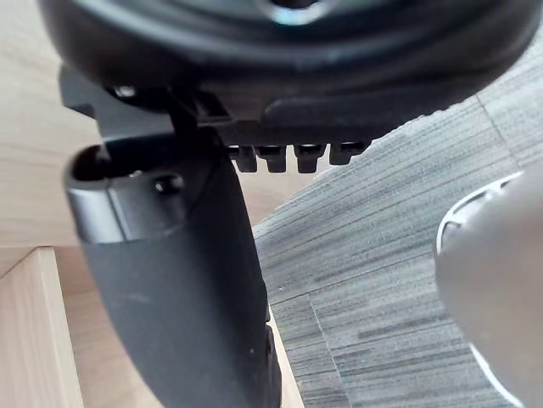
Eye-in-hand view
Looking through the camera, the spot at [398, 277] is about 53.3 cm away.
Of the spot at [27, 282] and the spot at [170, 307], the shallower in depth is the spot at [170, 307].
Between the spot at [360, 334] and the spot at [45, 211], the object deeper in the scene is the spot at [360, 334].
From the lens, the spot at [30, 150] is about 19.7 cm away.
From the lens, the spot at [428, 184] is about 51.8 cm away.
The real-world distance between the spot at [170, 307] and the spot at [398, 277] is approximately 56.7 cm.
